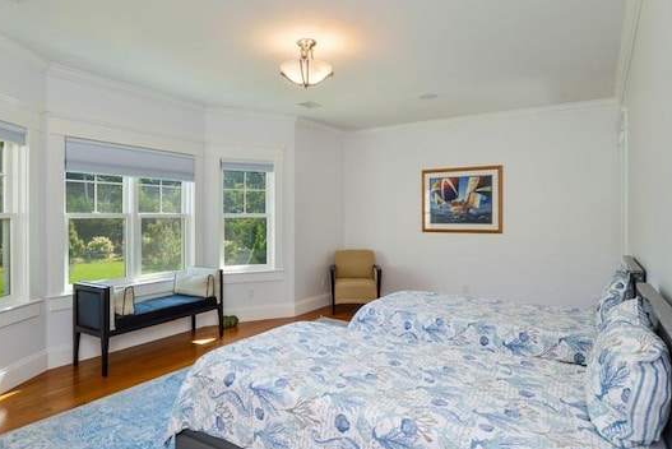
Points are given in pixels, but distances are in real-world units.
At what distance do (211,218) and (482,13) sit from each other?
144 inches

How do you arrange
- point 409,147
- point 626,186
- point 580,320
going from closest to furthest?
point 580,320, point 626,186, point 409,147

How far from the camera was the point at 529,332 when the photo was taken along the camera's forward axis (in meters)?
3.03

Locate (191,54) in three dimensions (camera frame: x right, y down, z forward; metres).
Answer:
(-1.16, -1.38, 3.45)

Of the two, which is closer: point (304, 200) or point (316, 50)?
point (316, 50)

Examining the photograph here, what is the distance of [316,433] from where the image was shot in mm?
1744

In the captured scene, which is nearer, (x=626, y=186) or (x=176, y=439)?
(x=176, y=439)

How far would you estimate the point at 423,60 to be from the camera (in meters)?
3.68

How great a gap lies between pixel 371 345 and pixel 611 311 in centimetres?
121

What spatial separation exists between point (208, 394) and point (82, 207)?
2902mm

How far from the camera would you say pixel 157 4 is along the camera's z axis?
8.62 ft

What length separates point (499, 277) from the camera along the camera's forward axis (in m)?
5.66

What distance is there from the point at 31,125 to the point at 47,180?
1.57 feet

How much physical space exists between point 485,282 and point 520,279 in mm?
424

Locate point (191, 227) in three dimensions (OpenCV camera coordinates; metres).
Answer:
(-1.68, 0.03, 5.05)

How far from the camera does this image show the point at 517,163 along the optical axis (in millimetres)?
5514

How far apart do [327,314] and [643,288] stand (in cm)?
416

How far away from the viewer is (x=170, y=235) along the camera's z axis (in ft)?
16.1

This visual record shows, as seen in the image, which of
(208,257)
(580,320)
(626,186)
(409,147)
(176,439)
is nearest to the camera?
(176,439)

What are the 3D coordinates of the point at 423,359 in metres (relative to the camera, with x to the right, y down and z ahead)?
(0.45, 0.68, 2.29)

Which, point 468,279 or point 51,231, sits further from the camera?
point 468,279

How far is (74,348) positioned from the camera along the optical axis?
3.84m

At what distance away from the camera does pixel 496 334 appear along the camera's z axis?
3124 millimetres
